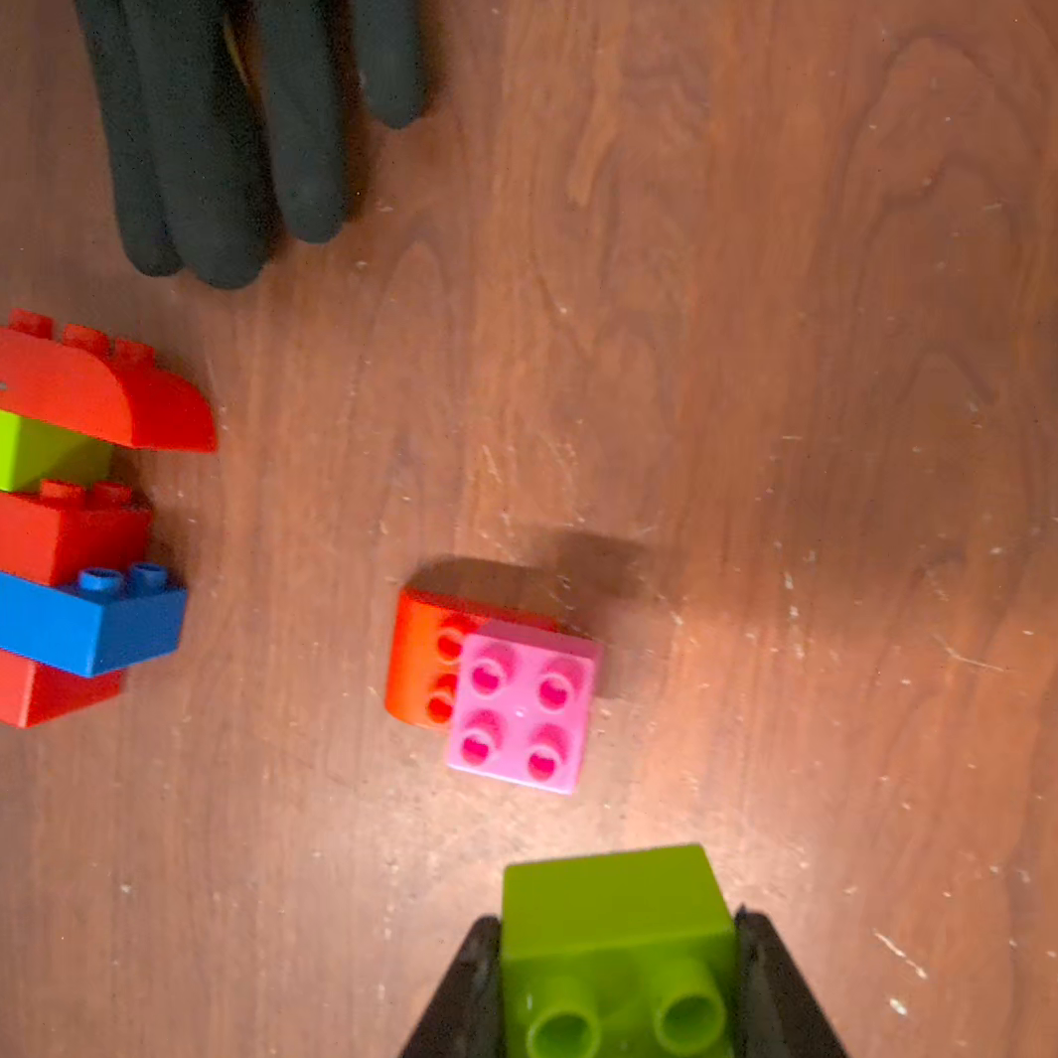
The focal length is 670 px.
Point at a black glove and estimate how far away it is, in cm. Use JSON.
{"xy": [179, 116], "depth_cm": 17.1}
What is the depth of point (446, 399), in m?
0.19
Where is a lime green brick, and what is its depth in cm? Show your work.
Location: (616, 927)
Opposite edges: (506, 1020), (732, 1005)
Span in the image = √((732 − 506)² + (1020 − 1005)²) = 226 px
Actual span ≈ 2.7 cm
Depth = focal length × actual span ÷ span in the image = 670 × 2.7 ÷ 226 = 8.0 cm
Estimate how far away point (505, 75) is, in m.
0.18
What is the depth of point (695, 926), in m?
0.09
